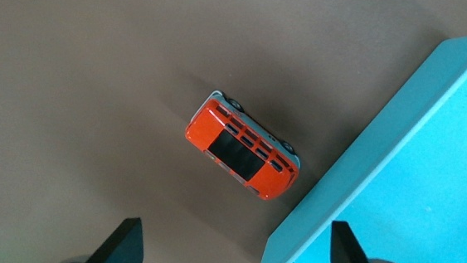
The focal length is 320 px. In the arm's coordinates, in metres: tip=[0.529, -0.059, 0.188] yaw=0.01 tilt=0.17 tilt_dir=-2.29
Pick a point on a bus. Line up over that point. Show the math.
Bus: pixel (243, 147)
Going straight down, the gripper lands at: (267, 128)
Error right in the picture ≈ -0.020 m
Error up in the picture ≈ -0.008 m
Picture right, in the arm's axes = (cos(yaw), sin(yaw)) = (cos(0.01), sin(0.01)) = (1.000, 0.010)
Picture up, in the arm's axes = (-sin(yaw), cos(yaw)) = (-0.010, 1.000)
Move = error right × picture right + error up × picture up = -0.020 × (1.000, 0.010) + (-0.008) × (-0.010, 1.000) = (-0.020, -0.008) m
New position = tip + move = (0.529, -0.059) + (-0.020, -0.008) = (0.509, -0.067) m
Distance to move = √((-0.020)² + (-0.008)²) = 0.022 m
Lined up already (within 0.02 m)? 0.022 ≥ 0.02, so no
